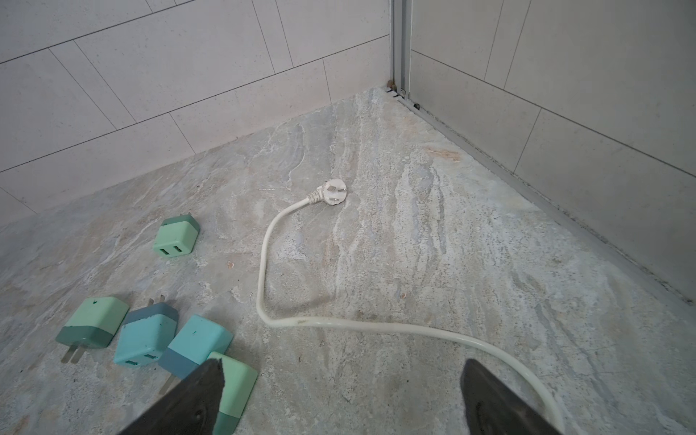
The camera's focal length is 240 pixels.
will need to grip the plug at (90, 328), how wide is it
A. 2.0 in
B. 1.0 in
A
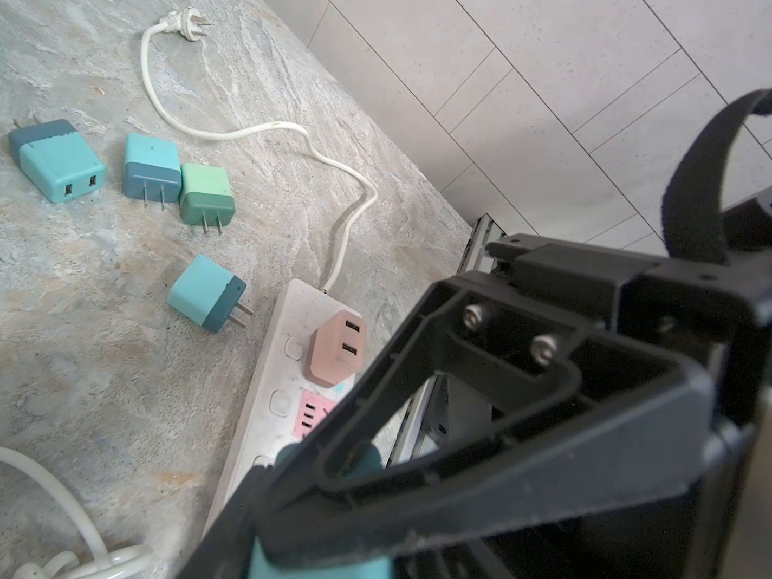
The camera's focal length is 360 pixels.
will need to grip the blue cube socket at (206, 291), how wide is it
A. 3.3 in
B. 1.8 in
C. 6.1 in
B
